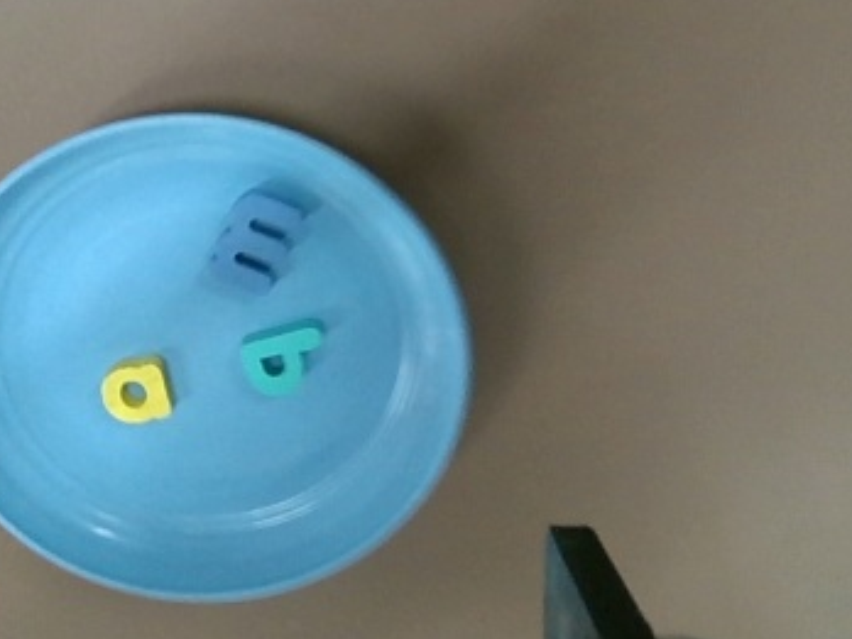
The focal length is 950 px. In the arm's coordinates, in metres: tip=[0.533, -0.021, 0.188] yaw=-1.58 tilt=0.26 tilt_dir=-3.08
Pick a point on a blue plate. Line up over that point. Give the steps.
Blue plate: pixel (241, 495)
Where the gripper would land: (287, 183)
Gap right in the picture ≈ -0.024 m
Gap up in the picture ≈ -0.131 m
Picture right, in the arm's axes = (cos(yaw), sin(yaw)) = (cos(-1.58), sin(-1.58)) = (-0.009, -1.000)
Picture up, in the arm's axes = (-sin(yaw), cos(yaw)) = (1.000, -0.009)
Move = gap right · picture right + gap up · picture up = -0.024 · (-0.009, -1.000) + (-0.131) · (1.000, -0.009) = (-0.131, 0.025) m
New position = tip + move = (0.533, -0.021) + (-0.131, 0.025) = (0.402, 0.004) m
Length of the move = √((-0.131)² + 0.025²) = 0.133 m
Lined up before moving (within 0.02 m)? 0.133 ≥ 0.02, so no
